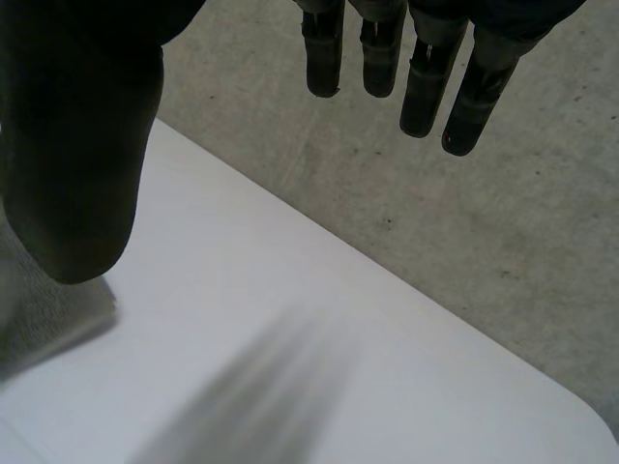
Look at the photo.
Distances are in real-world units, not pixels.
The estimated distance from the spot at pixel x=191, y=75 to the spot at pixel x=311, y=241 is 41.9 centimeters.
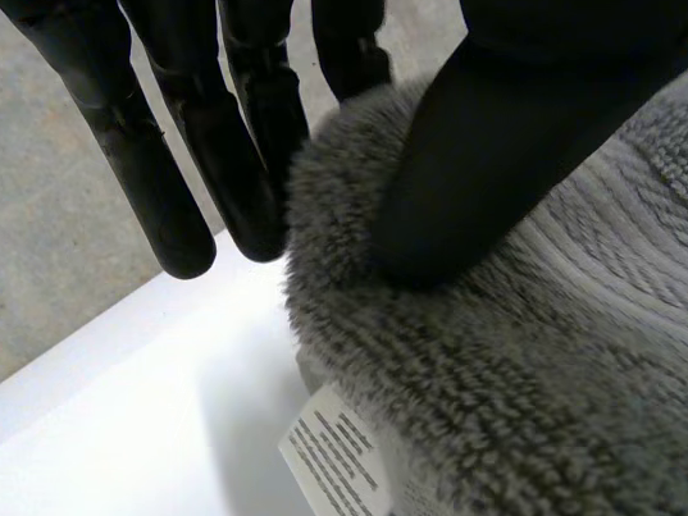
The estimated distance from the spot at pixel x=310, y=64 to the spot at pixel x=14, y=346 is 39.0 centimeters.
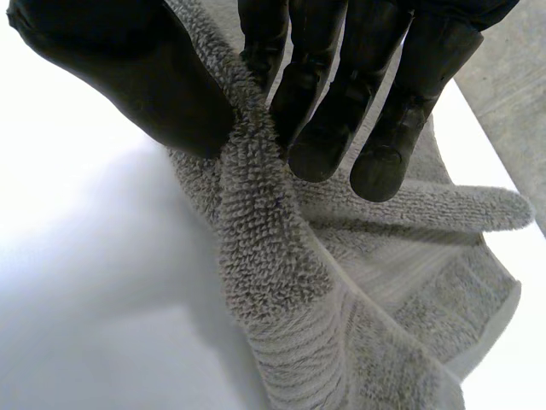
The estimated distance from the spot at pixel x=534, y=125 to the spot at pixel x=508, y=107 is 4.7 centimeters.
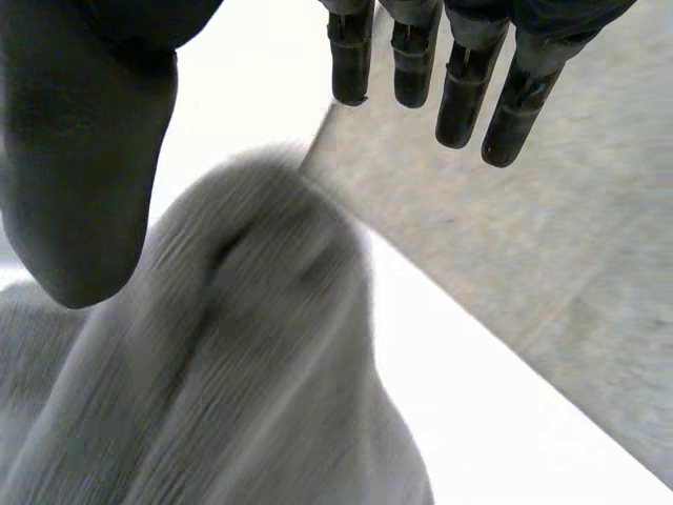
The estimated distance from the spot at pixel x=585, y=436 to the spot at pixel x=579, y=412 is 4.4 centimeters.
